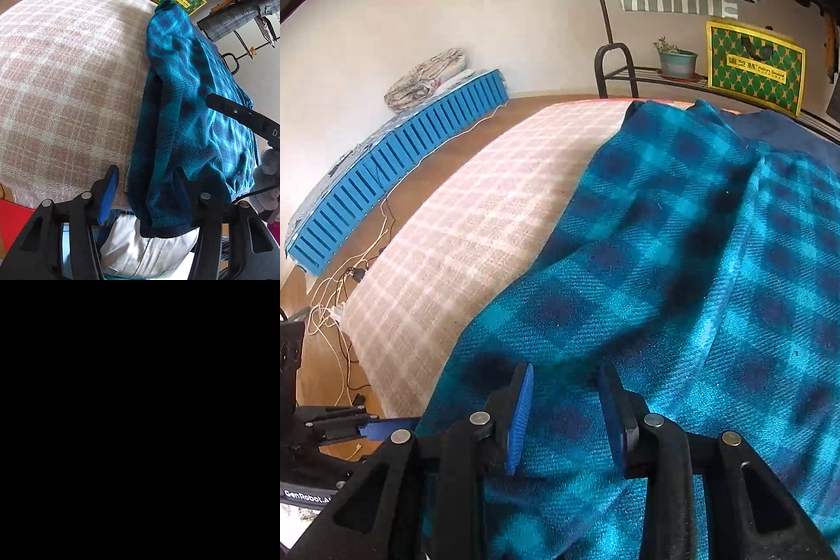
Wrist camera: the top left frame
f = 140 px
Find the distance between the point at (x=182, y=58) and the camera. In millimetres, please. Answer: 182
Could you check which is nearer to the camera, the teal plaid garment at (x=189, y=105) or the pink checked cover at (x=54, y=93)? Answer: pink checked cover
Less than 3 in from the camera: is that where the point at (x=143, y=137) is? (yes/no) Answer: No
